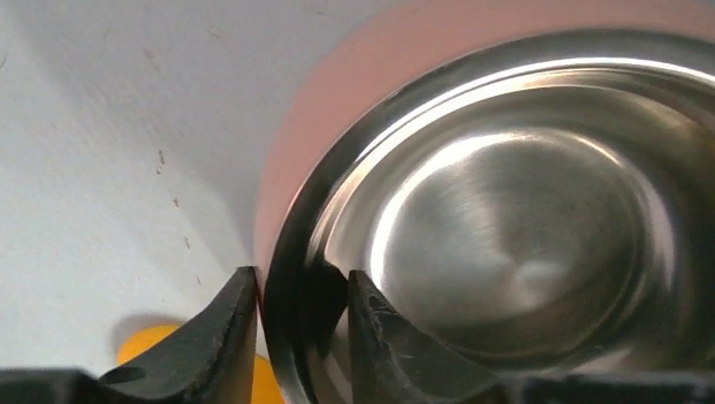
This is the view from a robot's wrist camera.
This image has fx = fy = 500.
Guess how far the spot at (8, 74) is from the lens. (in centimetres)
It's about 15.7cm away.
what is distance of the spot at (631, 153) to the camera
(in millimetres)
141mm from the camera.
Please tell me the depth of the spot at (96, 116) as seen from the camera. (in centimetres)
Estimated at 16.0cm.
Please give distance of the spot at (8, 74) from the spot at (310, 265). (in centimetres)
~12.4cm
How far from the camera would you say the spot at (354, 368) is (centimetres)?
12.5cm, roughly.
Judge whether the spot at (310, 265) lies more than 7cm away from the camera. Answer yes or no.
Yes
